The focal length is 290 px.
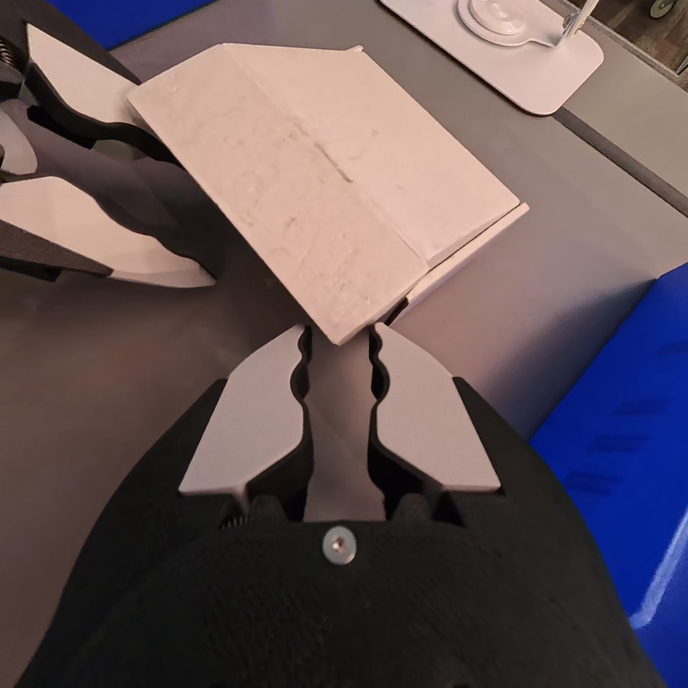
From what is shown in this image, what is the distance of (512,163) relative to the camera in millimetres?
256

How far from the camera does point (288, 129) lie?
0.13 meters

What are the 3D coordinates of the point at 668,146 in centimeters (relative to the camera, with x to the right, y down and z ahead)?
(33.0, -20.1, 29.4)

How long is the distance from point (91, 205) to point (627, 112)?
1.561 ft

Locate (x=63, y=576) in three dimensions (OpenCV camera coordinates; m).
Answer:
(-0.133, 0.111, 0.137)

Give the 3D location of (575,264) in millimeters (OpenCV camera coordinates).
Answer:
(188, -64, 234)

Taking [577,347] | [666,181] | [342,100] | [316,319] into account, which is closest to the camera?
[316,319]

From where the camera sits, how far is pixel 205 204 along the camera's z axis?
0.667 ft

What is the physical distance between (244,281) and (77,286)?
9.7 cm

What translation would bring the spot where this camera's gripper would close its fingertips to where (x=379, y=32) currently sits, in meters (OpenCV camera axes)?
(0.036, -0.296, 0.135)

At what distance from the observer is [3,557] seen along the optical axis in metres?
0.14

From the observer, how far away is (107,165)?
201mm

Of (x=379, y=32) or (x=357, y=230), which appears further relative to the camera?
(x=379, y=32)

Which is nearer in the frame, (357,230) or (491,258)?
(357,230)

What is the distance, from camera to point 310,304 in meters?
0.12

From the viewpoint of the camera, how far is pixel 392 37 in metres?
0.28

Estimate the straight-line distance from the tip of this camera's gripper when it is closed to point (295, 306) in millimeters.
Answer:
59

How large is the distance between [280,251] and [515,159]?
0.26 metres

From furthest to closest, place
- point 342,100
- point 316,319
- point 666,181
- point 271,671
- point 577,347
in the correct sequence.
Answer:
point 666,181 → point 577,347 → point 342,100 → point 316,319 → point 271,671

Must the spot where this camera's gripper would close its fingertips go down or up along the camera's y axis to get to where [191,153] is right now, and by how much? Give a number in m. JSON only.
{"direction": "up", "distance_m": 0.076}

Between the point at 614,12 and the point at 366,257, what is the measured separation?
10.071 ft

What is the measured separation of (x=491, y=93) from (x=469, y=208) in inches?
9.09

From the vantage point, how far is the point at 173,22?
247mm

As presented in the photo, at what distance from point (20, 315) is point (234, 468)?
0.638ft

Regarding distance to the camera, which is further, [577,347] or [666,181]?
[666,181]

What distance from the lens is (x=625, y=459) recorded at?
0.375ft

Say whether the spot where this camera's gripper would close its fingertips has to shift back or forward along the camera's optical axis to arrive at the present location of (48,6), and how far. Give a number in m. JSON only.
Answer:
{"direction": "back", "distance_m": 0.028}
